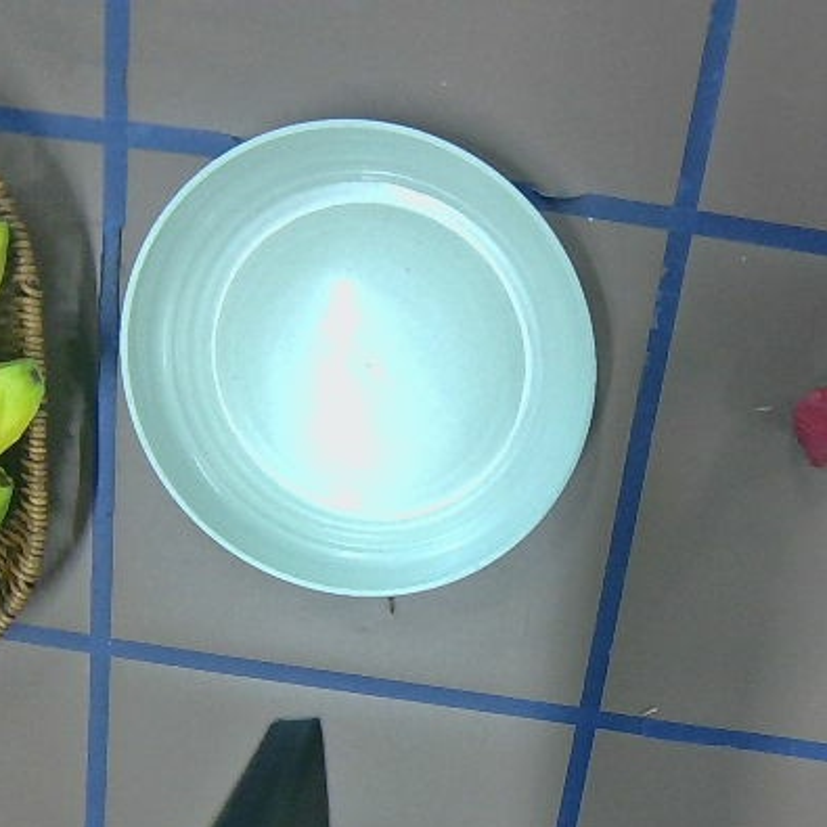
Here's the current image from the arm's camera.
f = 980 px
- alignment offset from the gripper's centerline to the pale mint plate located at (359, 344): Left by 10 centimeters and up by 5 centimeters.
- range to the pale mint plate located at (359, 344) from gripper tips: 29 centimeters.
